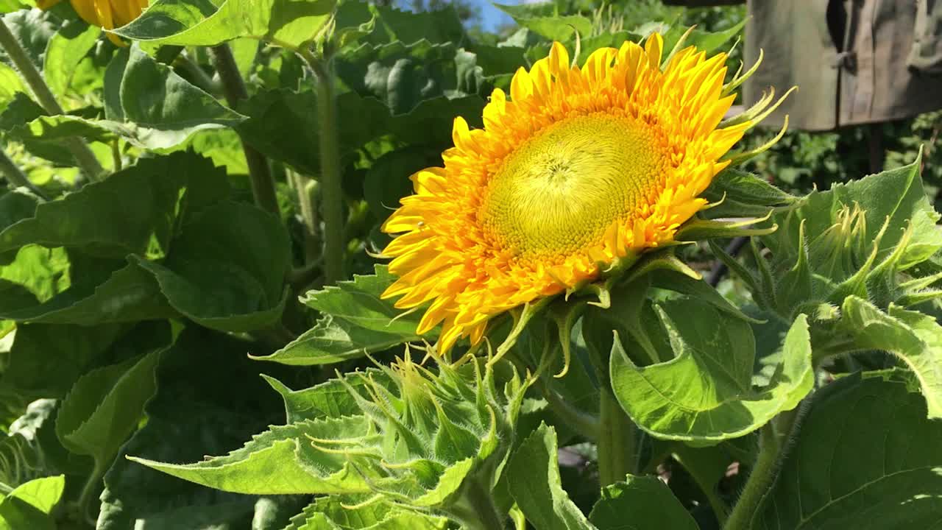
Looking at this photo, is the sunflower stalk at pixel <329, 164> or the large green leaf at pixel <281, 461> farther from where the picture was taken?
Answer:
Farther: the sunflower stalk
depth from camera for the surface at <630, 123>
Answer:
I'd say 61.0 cm.
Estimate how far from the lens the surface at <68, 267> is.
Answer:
Close to 83.6 cm.
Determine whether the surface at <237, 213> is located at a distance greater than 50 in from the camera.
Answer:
nope
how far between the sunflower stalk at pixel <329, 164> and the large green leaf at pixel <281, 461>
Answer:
They're about 24.2 cm apart.
